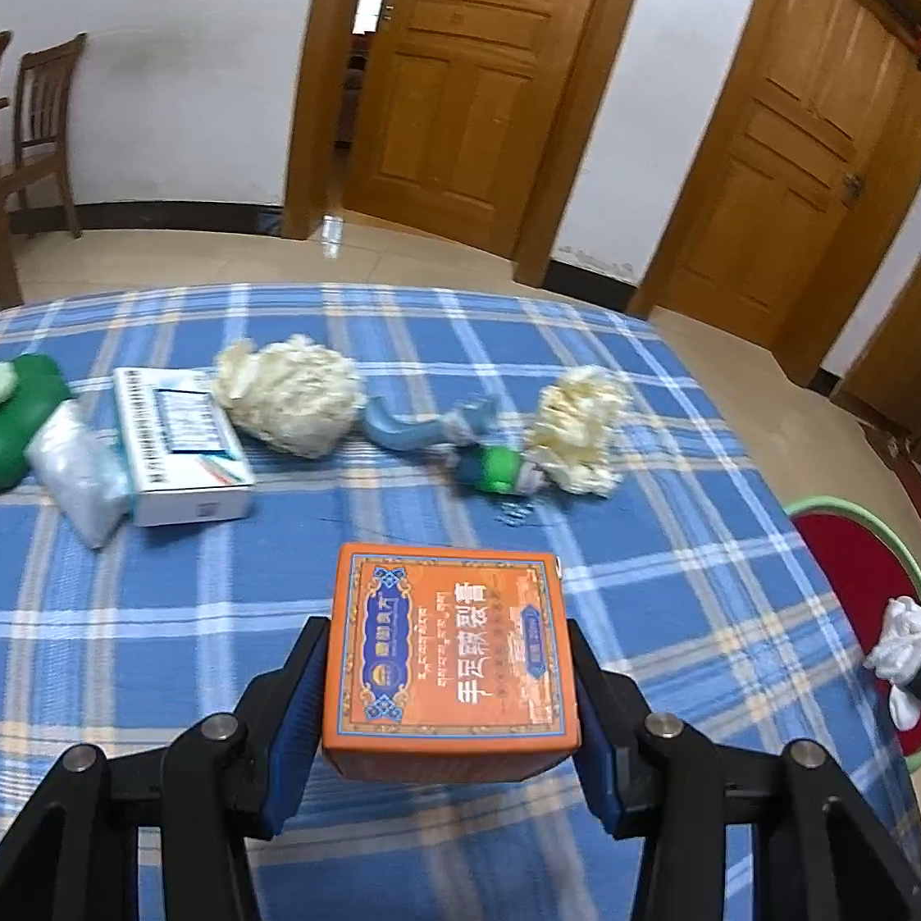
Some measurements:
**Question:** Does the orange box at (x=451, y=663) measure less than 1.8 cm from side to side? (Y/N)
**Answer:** N

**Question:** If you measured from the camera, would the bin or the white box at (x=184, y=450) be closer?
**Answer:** The white box

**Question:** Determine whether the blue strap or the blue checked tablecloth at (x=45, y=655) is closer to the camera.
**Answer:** The blue checked tablecloth

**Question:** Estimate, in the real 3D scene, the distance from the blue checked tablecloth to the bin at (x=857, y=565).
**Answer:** 57.4 cm

